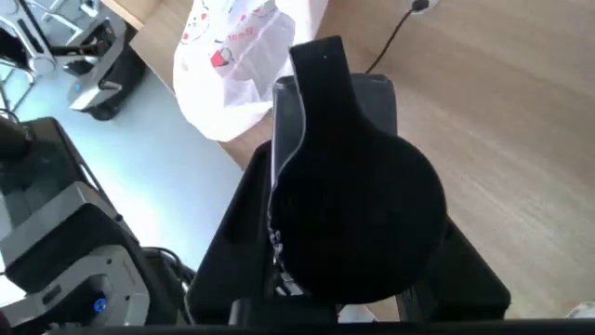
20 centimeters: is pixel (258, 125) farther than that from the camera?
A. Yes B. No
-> A. Yes
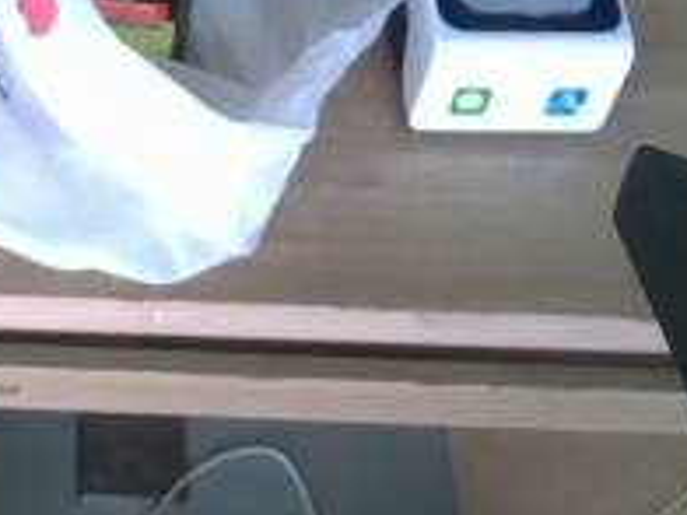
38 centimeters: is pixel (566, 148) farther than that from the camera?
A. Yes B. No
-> A. Yes
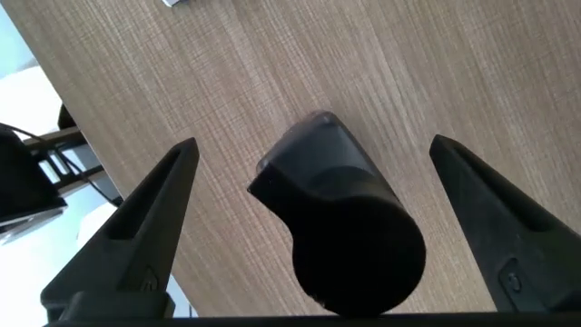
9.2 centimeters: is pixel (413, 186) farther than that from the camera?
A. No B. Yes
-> B. Yes
